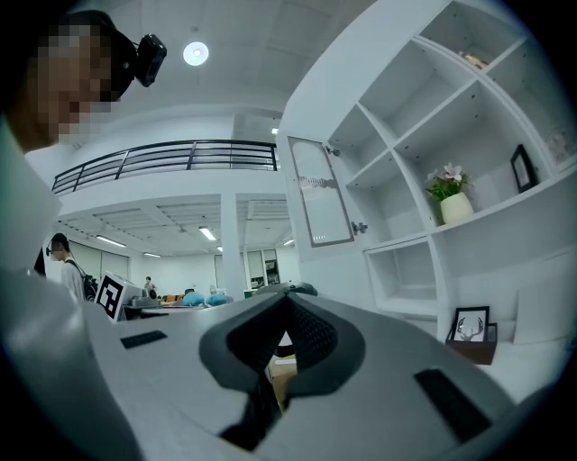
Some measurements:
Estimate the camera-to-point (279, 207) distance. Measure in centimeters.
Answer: Looks like 285 cm.
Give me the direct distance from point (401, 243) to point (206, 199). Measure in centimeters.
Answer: approx 227 cm
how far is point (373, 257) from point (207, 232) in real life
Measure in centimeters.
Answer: They're about 336 cm apart.
